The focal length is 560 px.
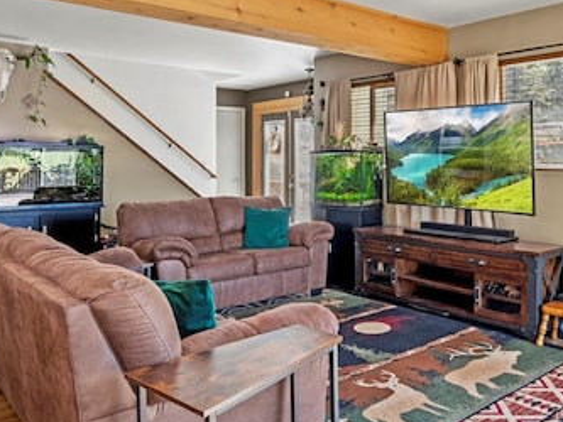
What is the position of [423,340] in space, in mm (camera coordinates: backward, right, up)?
(-3913, 1001, -895)

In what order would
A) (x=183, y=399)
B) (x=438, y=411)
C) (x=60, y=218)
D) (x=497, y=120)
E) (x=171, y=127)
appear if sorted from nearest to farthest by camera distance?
(x=183, y=399) < (x=438, y=411) < (x=497, y=120) < (x=60, y=218) < (x=171, y=127)

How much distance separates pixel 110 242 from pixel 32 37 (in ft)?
7.51

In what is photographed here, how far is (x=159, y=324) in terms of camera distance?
6.34 feet

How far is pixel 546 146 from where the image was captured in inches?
167

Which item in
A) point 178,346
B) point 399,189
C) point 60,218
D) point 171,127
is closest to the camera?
point 178,346

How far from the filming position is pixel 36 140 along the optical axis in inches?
255

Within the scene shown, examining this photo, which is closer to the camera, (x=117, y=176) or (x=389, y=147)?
(x=389, y=147)

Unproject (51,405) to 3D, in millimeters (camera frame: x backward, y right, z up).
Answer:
(-2267, -823, -701)

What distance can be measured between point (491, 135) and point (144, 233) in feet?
10.2

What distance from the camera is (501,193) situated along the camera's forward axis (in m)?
4.13

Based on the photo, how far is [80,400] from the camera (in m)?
1.92

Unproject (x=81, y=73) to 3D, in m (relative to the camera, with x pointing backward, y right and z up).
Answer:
(-6.85, -2.32, 1.65)

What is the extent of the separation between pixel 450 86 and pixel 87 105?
4.30 meters

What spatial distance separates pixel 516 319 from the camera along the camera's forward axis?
3.93m

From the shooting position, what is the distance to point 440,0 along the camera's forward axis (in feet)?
13.5

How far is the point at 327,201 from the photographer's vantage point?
578 centimetres

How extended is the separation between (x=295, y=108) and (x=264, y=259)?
3952 mm

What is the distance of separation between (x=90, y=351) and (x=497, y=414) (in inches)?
78.0

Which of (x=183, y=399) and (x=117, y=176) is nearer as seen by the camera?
(x=183, y=399)

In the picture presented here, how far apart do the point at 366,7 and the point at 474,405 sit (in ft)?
10.1

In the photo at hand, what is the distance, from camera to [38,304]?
209 cm

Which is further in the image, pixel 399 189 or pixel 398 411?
pixel 399 189
